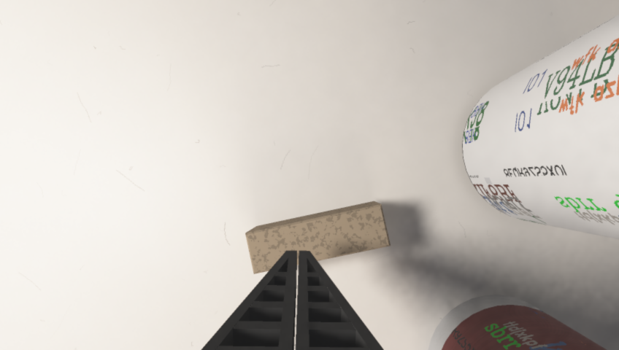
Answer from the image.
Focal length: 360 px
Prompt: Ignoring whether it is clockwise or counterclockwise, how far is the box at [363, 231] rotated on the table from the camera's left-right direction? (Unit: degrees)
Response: Around 12°

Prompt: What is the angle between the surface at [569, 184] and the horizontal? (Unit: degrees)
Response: Around 90°

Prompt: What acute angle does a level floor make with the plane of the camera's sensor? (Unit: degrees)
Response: Around 3°

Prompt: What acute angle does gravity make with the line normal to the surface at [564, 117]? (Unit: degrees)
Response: Around 90°

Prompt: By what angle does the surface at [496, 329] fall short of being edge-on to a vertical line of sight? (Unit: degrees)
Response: Around 0°

